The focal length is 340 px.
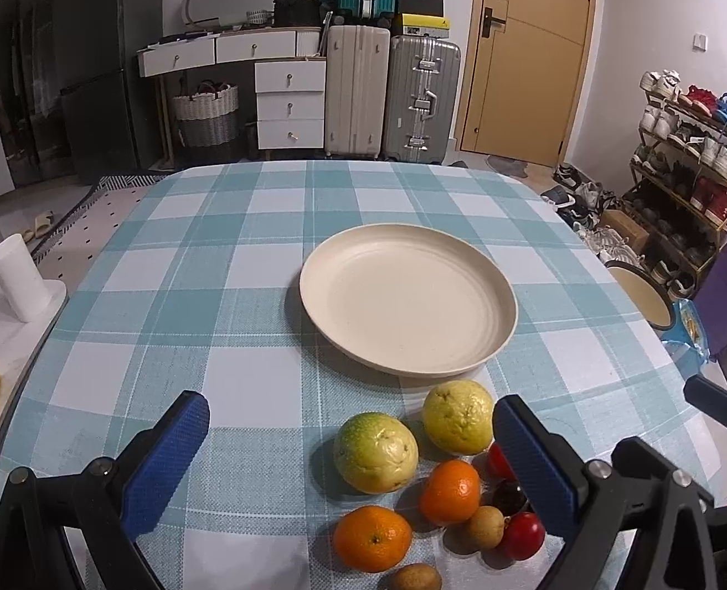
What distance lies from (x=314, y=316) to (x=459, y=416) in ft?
0.49

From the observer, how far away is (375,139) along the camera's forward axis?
177.1 centimetres

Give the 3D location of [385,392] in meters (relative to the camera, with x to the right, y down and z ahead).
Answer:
(0.017, 0.076, 0.259)

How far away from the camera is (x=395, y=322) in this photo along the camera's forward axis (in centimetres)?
31.3

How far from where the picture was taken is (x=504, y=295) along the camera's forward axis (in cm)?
33.0

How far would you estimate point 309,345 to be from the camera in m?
0.29

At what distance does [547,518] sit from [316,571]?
16.1cm

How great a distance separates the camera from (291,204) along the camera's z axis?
471 mm

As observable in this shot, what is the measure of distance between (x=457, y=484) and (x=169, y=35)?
8.606 feet

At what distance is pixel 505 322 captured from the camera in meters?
0.31

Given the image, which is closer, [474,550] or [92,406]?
[474,550]

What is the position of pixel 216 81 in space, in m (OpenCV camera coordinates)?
(-0.863, -1.285, 1.593)

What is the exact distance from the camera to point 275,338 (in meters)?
0.29

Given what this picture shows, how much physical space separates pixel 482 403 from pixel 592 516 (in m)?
0.16

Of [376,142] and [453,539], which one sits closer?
[453,539]

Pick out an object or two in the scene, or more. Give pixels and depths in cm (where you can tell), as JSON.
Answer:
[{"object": "cream plate", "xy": [410, 303], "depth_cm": 33.2}, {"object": "paper roll", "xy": [19, 281]}, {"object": "teal checked cloth", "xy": [194, 303], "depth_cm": 30.8}]

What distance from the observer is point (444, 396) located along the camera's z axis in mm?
213

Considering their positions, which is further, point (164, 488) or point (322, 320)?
point (322, 320)
